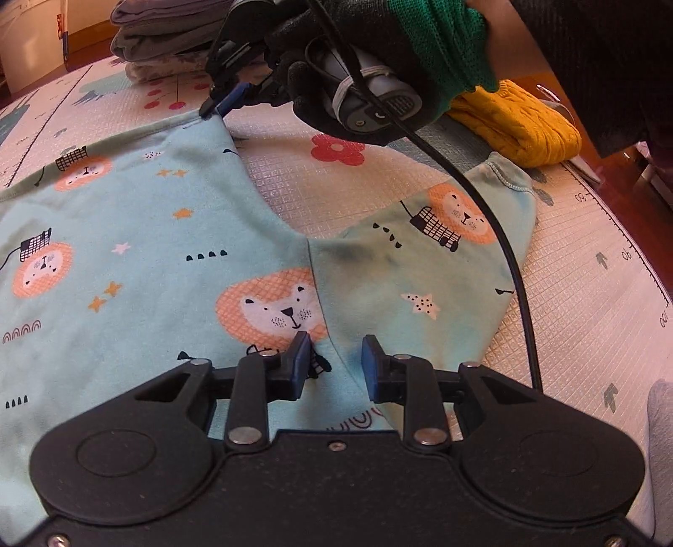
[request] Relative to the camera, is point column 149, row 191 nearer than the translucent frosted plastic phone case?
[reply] not in the image
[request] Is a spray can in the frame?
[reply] nope
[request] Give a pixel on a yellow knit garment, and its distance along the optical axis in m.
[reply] column 517, row 122, 0.29 meters
